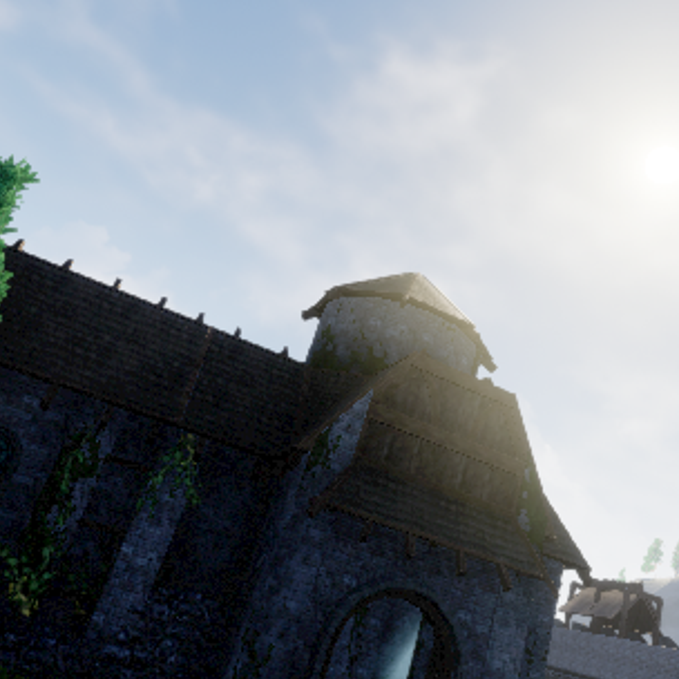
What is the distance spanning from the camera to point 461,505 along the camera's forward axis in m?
17.2

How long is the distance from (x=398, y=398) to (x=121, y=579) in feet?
24.5

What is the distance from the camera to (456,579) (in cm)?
1682

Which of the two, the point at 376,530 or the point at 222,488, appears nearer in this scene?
the point at 376,530

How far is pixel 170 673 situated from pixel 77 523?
3.96m

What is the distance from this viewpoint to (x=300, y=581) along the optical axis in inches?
619

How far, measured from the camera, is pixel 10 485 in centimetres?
1735

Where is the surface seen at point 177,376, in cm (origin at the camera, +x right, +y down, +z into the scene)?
(-402, 94, 1931)

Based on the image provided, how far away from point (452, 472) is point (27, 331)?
10.7m

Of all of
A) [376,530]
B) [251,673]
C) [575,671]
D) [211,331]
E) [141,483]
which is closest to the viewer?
[251,673]

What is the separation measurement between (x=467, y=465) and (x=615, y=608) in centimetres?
3583

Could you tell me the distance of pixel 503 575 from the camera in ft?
53.3

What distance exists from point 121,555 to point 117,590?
0.76 meters

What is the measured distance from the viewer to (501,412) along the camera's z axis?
60.1 ft

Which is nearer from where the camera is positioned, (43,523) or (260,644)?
(260,644)

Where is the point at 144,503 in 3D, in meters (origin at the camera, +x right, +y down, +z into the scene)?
(-4.41, 3.83, 17.77)

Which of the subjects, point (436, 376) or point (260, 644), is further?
point (436, 376)

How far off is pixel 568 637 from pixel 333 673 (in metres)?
29.8

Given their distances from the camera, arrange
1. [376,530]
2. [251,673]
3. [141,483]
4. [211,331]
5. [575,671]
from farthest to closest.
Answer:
1. [575,671]
2. [211,331]
3. [141,483]
4. [376,530]
5. [251,673]

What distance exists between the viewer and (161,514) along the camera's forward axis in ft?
58.9

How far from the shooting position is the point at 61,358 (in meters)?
18.2

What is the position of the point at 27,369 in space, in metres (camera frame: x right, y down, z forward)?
(-6.93, 0.67, 17.47)

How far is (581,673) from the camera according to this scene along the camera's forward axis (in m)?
46.2
